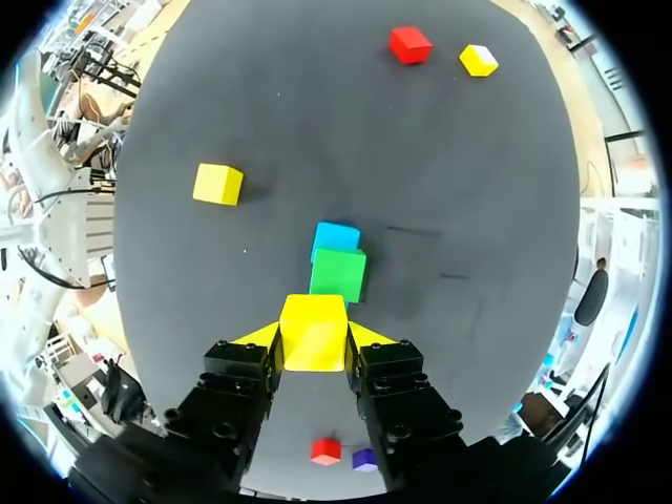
Question: So how far away from us is point (207,113) in this picture? Measure in mm. A rough figure will do.
Answer: Point (207,113) sits about 181 mm away.

Question: Depth estimate for the yellow cube at (313,331), please. Measure in mm. A rough figure will do.
Answer: Somewhere near 93 mm.

Question: Depth of point (147,160) from the viewer? Measure in mm. A rough figure will do.
Answer: Maybe 192 mm.

Question: Please tell me the depth of point (481,390) as seen from the camera. Measure in mm. A rough figure will do.
Answer: The depth is 191 mm.

